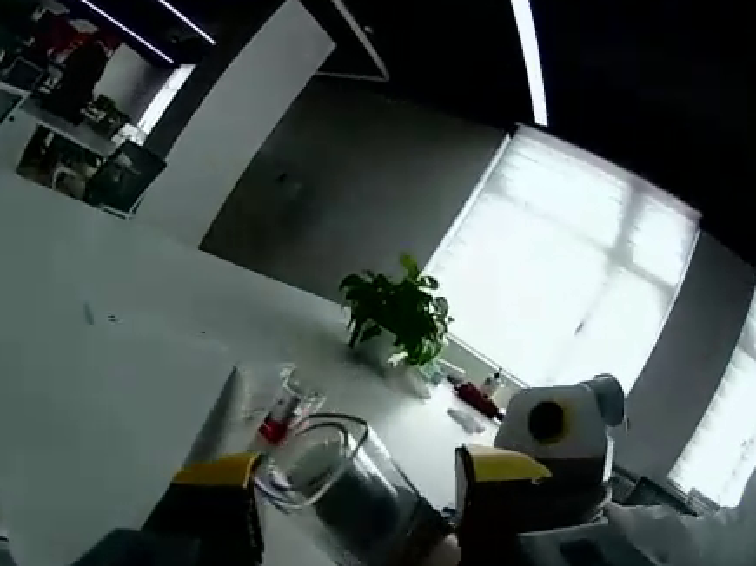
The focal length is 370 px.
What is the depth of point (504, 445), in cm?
20.3
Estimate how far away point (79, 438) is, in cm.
23.9
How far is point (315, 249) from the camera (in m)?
3.215
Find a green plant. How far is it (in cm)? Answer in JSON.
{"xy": [402, 308], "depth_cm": 114.0}
